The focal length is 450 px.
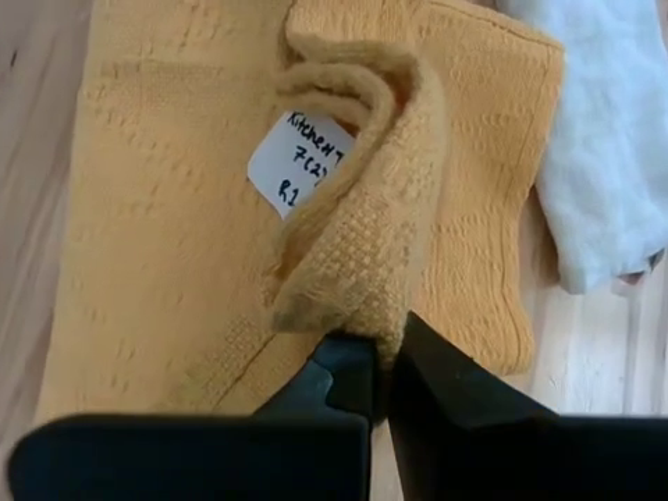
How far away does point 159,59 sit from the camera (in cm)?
19.1

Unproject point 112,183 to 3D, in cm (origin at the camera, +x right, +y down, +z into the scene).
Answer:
(-9.2, -2.8, 18.8)

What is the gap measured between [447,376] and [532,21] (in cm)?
32.2

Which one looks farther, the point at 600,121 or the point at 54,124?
the point at 600,121

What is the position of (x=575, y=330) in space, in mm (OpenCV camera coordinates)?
(189, 63, 351)

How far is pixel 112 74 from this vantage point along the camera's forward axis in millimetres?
190

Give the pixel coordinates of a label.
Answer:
(298, 159)

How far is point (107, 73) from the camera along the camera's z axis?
19.0 centimetres

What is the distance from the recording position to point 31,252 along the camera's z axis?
19.7 cm

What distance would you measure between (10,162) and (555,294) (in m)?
0.350

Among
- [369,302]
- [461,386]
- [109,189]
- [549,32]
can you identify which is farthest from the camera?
[549,32]

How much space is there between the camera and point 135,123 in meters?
0.190

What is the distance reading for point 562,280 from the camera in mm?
333

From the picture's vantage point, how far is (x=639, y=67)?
348 millimetres

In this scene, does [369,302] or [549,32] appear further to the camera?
[549,32]

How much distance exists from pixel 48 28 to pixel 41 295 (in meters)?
0.120

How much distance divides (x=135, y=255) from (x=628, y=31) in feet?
1.282

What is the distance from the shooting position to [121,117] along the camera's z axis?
7.46 inches
